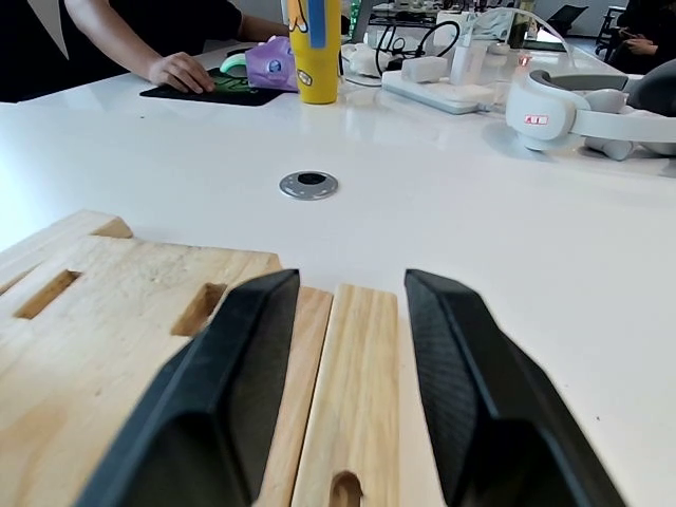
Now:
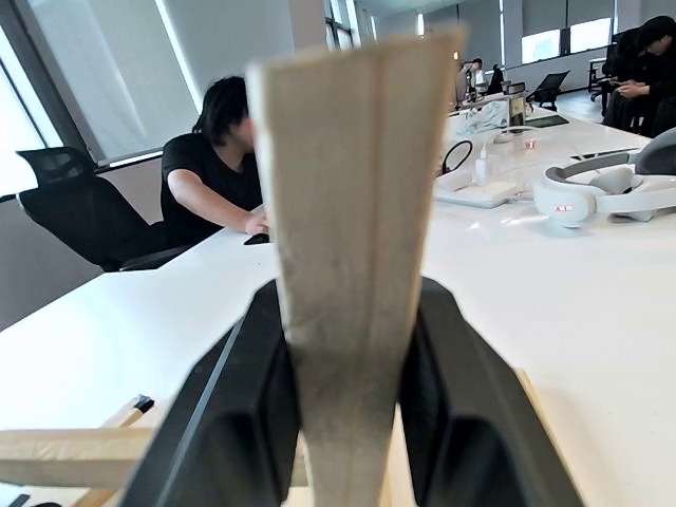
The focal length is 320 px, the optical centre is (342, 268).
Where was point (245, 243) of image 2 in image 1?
[142, 93]
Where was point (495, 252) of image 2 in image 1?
[440, 160]
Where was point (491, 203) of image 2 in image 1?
[458, 106]
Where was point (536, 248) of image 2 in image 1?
[488, 164]
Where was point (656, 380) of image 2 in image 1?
[580, 344]
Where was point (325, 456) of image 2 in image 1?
moved
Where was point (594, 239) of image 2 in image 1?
[557, 167]
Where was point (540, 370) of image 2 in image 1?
hidden
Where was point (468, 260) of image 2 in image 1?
[405, 162]
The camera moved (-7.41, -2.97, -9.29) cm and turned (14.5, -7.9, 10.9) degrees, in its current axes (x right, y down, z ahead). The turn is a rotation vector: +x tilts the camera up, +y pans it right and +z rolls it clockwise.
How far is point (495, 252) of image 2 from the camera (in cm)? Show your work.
Match in image 1: (440, 160)
Lens distortion: small
With the camera's turn undone = (440, 160) rotated by (-14.5, 7.9, -10.9) degrees = (468, 221)
Disparity in y = 221 - 252 = -31 px
Pixels from centre = 221 - 268 = -47 px
Depth = (focal length × move down - pixels from centre × move ahead) / disparity = (320 × (-2.97) - (-47) × (-9.29)) / (-31) = (-950.4 - 436.63) / (-31) = -1387.03 / (-31) = 44.7 cm
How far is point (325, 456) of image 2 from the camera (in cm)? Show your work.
Match in image 1: it moved, so can't triangulate
Depth by eye ≈ 8.1 cm
